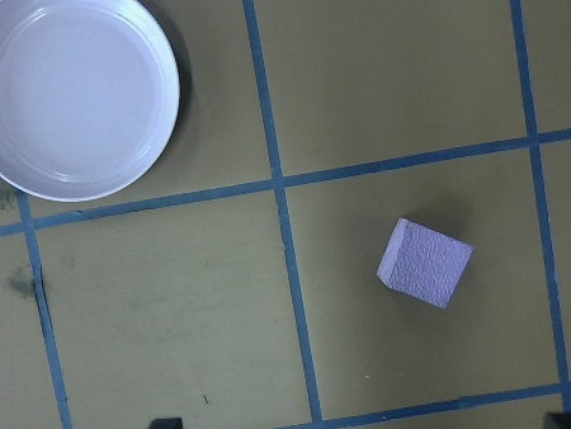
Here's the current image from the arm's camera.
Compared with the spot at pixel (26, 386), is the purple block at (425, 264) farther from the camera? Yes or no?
No.
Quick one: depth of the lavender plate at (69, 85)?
Roughly 55.2 centimeters.
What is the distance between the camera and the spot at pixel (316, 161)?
Roughly 54.7 centimeters.
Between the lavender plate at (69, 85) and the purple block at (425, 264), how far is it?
Roughly 36.1 centimeters.
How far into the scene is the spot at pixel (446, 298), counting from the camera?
Roughly 48.8 centimeters.
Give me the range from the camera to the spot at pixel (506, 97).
Roughly 53.2 centimeters.
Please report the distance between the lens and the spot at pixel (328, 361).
Roughly 56.1 centimeters.
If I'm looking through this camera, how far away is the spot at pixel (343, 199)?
Roughly 54.8 centimeters.
